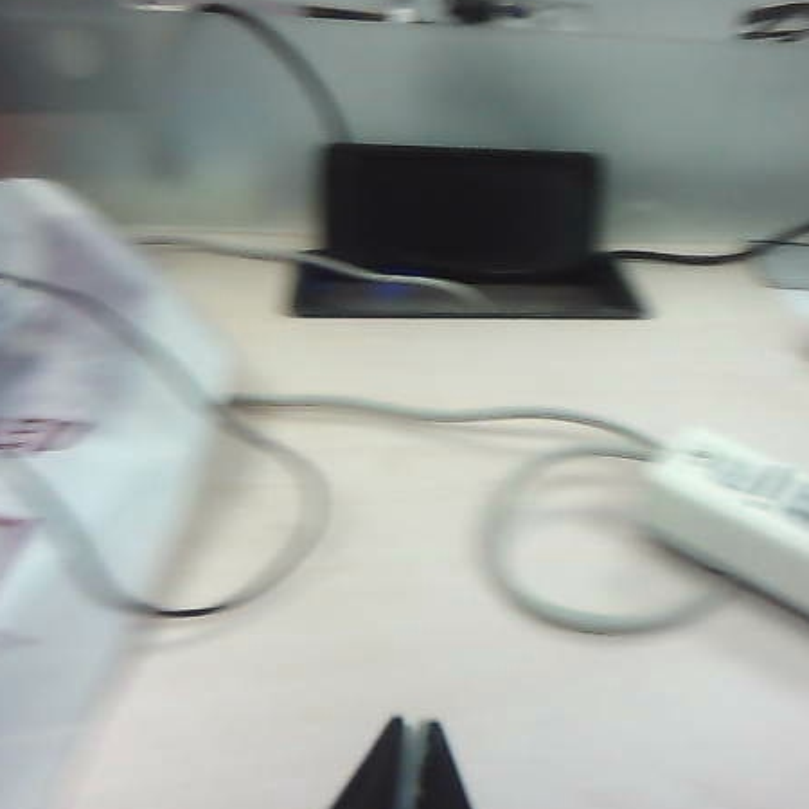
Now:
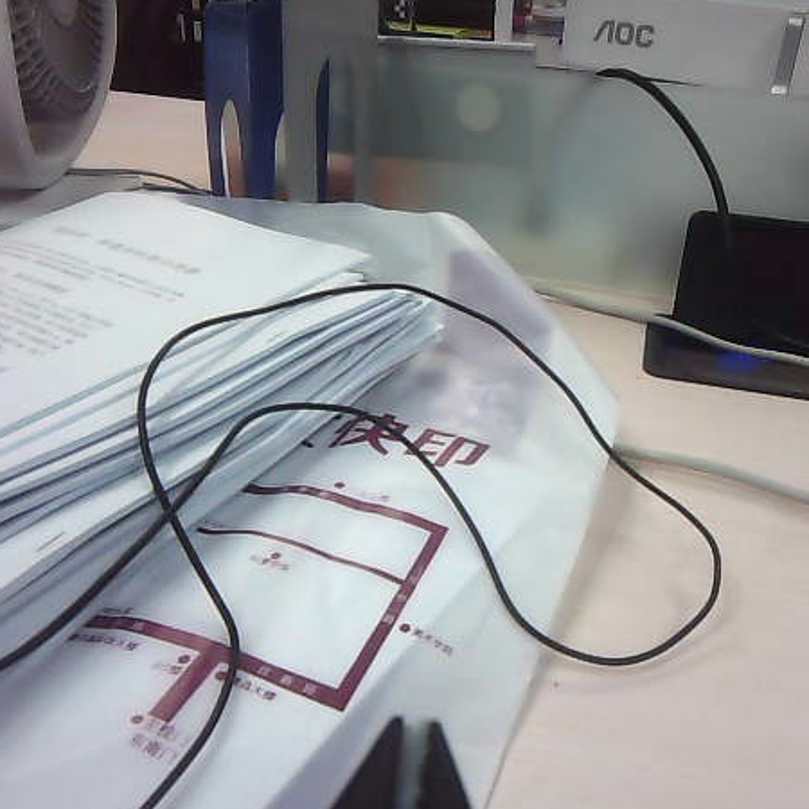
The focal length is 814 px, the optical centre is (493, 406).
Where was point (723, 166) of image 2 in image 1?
[346, 96]
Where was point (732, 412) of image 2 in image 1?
[368, 342]
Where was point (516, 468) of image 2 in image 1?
[114, 442]
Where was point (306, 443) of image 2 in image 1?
out of view
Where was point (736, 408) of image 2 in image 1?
[371, 338]
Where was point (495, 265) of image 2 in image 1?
[88, 229]
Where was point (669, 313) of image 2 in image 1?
[317, 248]
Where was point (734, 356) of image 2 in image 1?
[373, 284]
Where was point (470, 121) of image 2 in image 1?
[68, 68]
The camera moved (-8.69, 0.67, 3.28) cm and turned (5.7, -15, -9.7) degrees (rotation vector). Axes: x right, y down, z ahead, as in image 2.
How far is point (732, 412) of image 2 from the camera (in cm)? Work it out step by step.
Match in image 1: (368, 342)
Lens distortion: small
Without the rotation = (368, 342) rotated by (-5.7, 15, 9.7) degrees = (587, 421)
Parallax in x = 587 - 732 = -145 px
Pixels from centre = 587 - 493 = 94 px
Depth = (focal length * move right - pixels from centre * move ahead) / parallax = (814 * (-8.69) - 94 * 3.28) / (-145) = (-7073.66 - 308.32) / (-145) = -7381.98 / (-145) = 50.9 cm
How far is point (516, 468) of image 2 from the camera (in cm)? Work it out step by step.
Match in image 1: (114, 442)
Lens distortion: small
Without the rotation = (114, 442) rotated by (-5.7, 15, 9.7) degrees = (341, 475)
Parallax in x = 341 - 516 = -175 px
Pixels from centre = 341 - 493 = -152 px
Depth = (focal length * move right - pixels from centre * move ahead) / parallax = (814 * (-8.69) - (-152) * 3.28) / (-175) = (-7073.66 - (-498.56)) / (-175) = -6575.1 / (-175) = 37.6 cm
